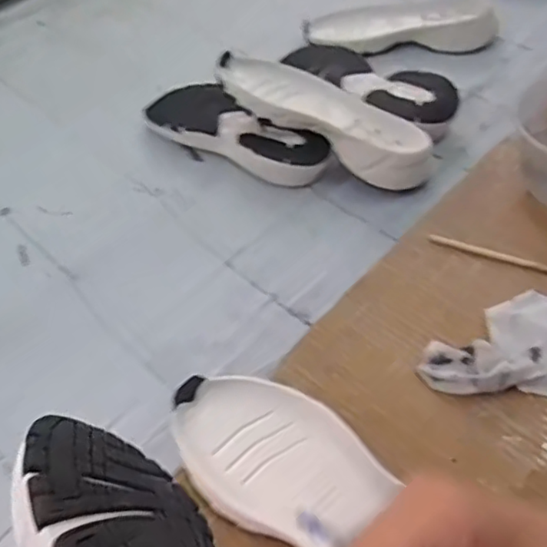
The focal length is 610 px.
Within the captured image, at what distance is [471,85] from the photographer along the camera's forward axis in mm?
778

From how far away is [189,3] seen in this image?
3.209ft

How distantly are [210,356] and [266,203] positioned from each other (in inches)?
7.59

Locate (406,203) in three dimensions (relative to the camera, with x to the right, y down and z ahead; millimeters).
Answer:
(136, -71, 619)

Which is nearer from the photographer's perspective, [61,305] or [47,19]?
[61,305]

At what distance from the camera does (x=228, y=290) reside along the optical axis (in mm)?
577

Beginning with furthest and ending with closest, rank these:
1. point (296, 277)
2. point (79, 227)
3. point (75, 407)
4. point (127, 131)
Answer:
point (127, 131) → point (79, 227) → point (296, 277) → point (75, 407)

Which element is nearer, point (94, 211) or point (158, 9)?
point (94, 211)

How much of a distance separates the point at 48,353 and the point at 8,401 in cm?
5.3

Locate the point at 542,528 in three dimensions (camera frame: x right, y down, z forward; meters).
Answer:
(0.098, 0.094, 0.221)

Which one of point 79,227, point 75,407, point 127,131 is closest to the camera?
point 75,407

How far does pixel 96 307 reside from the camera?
23.11 inches

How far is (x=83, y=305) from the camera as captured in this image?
59.1cm

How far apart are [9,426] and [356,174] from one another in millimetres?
401

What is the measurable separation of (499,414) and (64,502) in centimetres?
31.0

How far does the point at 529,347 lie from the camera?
44.7 centimetres

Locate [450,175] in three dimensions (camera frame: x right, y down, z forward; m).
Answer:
(0.190, -0.105, 0.651)

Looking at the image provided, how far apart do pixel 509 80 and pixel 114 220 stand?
20.81 inches

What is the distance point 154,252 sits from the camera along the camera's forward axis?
2.044ft

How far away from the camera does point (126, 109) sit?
78.6 centimetres

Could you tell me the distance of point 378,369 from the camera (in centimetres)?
47.1

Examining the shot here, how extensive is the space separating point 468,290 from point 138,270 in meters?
0.315

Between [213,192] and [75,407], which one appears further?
[213,192]
